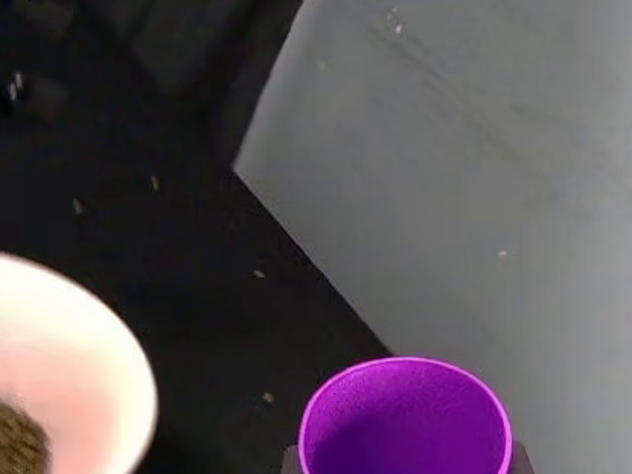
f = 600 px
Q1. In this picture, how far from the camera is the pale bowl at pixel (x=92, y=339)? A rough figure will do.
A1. 0.27 meters

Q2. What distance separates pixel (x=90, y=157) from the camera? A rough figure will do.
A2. 0.52 meters

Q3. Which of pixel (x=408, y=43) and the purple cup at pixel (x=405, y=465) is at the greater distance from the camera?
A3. pixel (x=408, y=43)

